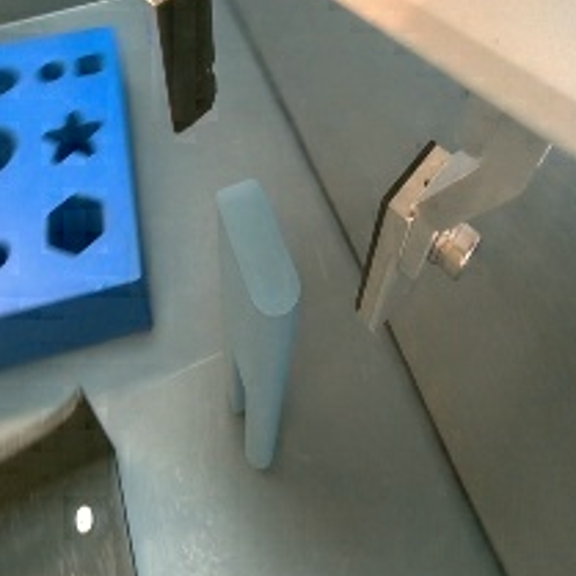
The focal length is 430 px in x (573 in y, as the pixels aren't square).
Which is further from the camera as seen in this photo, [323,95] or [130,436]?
[323,95]

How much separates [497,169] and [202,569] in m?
0.24

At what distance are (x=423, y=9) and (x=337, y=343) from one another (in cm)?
26.4

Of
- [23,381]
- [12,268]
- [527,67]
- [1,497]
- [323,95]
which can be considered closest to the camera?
[527,67]

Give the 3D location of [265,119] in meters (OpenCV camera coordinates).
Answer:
(-0.023, -0.126, 0.427)

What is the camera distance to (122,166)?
1.045ft

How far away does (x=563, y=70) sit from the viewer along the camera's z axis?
0.213 ft

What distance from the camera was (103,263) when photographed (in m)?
0.28

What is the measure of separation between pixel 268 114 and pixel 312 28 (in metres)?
0.07

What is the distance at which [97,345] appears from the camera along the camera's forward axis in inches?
12.18

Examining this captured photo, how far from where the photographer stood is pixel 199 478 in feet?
0.91

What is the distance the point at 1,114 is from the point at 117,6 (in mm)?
216

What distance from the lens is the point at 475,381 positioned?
0.29 meters

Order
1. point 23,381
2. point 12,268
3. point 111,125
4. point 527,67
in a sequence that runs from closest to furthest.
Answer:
point 527,67 < point 12,268 < point 23,381 < point 111,125

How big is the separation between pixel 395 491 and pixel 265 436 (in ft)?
0.32

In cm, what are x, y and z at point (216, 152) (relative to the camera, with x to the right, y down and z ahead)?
(-6.8, -9.6, 40.1)

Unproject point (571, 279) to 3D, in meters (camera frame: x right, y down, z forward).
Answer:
(0.164, -0.004, 0.261)

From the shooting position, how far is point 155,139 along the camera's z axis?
1.323 ft

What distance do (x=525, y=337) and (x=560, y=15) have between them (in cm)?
23.8

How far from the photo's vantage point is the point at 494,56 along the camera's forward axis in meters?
0.07

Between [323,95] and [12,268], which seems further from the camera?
[323,95]

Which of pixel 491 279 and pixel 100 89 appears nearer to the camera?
pixel 491 279

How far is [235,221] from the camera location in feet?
0.58
